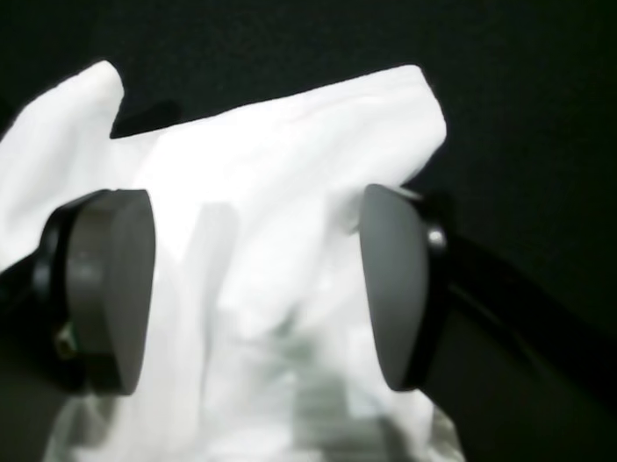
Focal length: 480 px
Guess how far the surface at x=33, y=42 is from the lens. Tell me briefly.
Answer: Along the camera's viewing axis, the surface at x=33, y=42 is 0.189 m out.
Tell me if the surface at x=132, y=216 is farther away than the surface at x=186, y=191.
Answer: No.
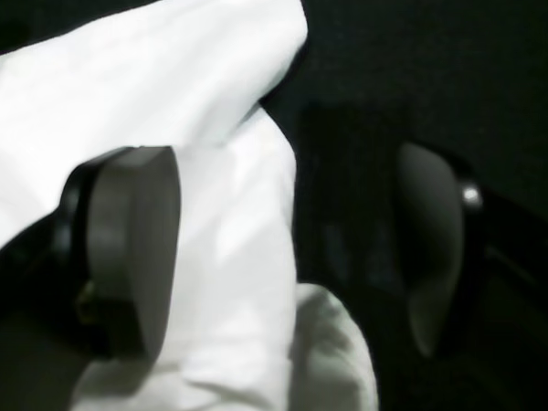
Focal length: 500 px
Guess how far the surface at x=259, y=1 is from the lens. Tell me briefly.
Answer: Along the camera's viewing axis, the surface at x=259, y=1 is 0.155 m out.
Tell me if the surface at x=234, y=154 is farther away than the surface at x=54, y=258.
Answer: Yes.
